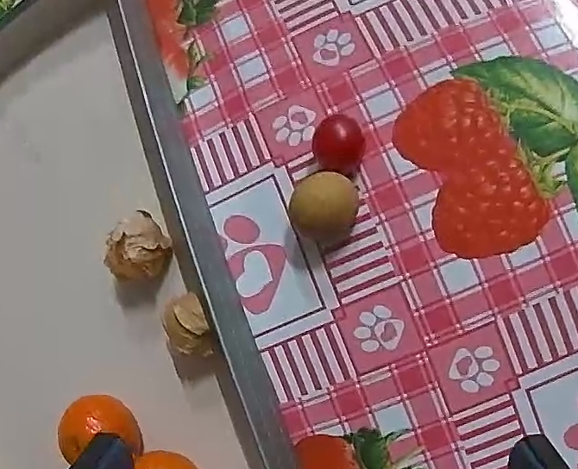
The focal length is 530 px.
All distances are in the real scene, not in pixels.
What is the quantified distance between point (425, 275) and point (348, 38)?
0.11m

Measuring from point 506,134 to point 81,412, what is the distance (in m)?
0.22

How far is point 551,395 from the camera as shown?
0.602 ft

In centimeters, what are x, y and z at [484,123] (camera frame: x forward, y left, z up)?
(20.6, -7.9, 4.7)

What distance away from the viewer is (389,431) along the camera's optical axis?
201mm

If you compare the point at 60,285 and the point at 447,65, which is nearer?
the point at 447,65

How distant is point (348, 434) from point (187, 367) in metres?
0.08

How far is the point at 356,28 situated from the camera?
229 mm

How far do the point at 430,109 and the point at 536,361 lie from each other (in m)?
0.11

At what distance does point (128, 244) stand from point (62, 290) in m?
0.07

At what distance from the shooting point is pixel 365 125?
22.2 centimetres

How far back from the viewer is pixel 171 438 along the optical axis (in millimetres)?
227

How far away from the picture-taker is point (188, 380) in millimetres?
227

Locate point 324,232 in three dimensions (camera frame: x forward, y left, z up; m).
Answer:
(0.205, -0.014, 0.001)

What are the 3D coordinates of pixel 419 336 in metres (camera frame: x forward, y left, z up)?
(0.203, -0.051, -0.040)

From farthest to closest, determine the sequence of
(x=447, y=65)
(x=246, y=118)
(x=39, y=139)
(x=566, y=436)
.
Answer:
(x=39, y=139)
(x=246, y=118)
(x=447, y=65)
(x=566, y=436)

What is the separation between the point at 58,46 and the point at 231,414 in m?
0.23

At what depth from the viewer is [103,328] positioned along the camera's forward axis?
244 millimetres

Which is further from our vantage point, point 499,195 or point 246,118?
point 246,118

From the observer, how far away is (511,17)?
20.8cm

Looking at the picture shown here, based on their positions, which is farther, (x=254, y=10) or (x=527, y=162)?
(x=254, y=10)

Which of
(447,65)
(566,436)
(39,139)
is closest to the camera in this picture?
(566,436)

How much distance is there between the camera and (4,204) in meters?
0.28
